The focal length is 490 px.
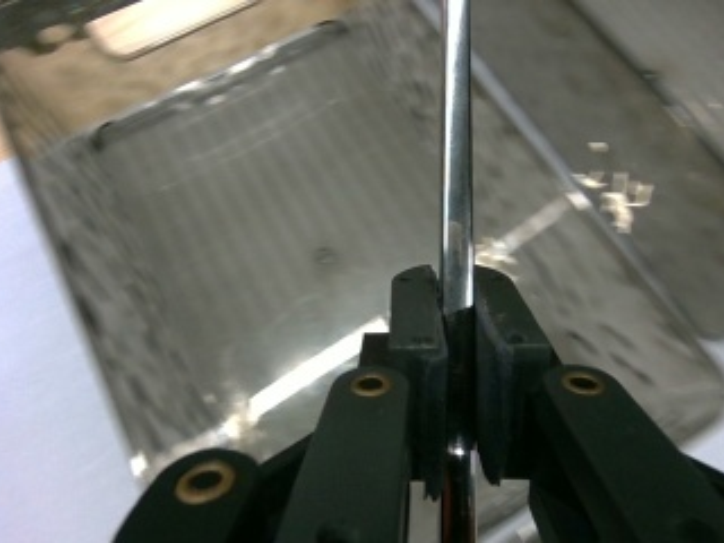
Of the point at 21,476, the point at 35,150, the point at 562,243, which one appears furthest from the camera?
the point at 21,476

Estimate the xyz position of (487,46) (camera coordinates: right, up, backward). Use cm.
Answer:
(6.6, 11.8, -25.1)

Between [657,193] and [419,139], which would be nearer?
[657,193]

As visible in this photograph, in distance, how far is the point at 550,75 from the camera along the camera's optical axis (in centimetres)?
21.5

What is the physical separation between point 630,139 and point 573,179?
51mm

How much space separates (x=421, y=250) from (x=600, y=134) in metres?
0.093

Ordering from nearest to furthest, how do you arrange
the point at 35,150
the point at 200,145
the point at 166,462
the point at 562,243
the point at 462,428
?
1. the point at 462,428
2. the point at 166,462
3. the point at 562,243
4. the point at 35,150
5. the point at 200,145

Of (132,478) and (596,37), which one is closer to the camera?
(596,37)

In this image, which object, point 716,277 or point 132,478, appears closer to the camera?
point 716,277

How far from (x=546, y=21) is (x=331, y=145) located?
0.379ft

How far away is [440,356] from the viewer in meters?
0.078

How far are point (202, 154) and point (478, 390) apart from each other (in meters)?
0.218

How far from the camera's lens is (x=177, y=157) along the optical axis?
0.262 meters

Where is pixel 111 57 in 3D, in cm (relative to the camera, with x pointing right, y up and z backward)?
(-11.9, 10.3, -24.6)

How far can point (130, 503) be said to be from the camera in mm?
207

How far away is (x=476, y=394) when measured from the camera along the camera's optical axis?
87 millimetres

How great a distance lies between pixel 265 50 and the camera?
0.919ft

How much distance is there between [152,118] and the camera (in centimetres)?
27.1

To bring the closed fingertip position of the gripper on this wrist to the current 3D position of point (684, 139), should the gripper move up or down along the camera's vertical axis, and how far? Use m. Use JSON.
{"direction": "up", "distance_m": 0.054}

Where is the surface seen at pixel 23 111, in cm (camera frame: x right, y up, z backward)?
(-13.3, 6.3, -20.7)

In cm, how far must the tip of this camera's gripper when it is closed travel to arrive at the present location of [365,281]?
11.8

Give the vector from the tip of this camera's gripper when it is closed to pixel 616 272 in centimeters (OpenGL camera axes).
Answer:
(6.2, 0.7, -3.9)

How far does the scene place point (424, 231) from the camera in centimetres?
23.4

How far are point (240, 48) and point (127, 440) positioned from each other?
8.51 inches

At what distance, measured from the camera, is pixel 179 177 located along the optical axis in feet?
0.843

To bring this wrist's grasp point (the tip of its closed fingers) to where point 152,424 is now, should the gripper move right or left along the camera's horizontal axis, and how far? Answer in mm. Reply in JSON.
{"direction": "left", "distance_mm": 85}

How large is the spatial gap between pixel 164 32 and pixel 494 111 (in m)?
0.172
